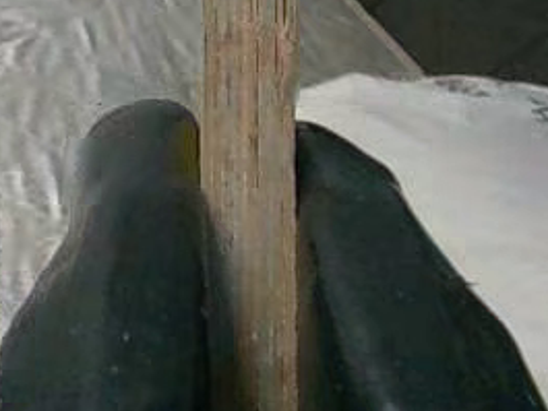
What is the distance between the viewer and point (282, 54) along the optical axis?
81 millimetres

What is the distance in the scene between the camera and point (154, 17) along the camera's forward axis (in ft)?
3.601

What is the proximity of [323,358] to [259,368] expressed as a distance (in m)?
0.011

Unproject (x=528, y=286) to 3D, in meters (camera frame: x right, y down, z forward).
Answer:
(0.156, 0.048, 0.557)

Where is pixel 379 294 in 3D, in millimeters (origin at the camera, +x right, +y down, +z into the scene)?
(8, 7, 68)

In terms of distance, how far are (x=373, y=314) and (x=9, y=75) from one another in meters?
0.894

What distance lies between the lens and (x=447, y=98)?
0.748 metres

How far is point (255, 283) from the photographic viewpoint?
7.8 cm

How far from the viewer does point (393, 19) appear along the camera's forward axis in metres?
1.182

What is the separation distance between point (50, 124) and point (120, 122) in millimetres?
771

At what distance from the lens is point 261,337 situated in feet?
0.252

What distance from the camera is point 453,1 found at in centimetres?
105.3

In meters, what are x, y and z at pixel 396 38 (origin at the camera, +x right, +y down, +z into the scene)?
(0.168, -0.234, 1.178)

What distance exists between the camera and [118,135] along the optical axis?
3.60 inches

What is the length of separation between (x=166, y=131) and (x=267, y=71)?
0.015 meters

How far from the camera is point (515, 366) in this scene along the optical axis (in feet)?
0.222
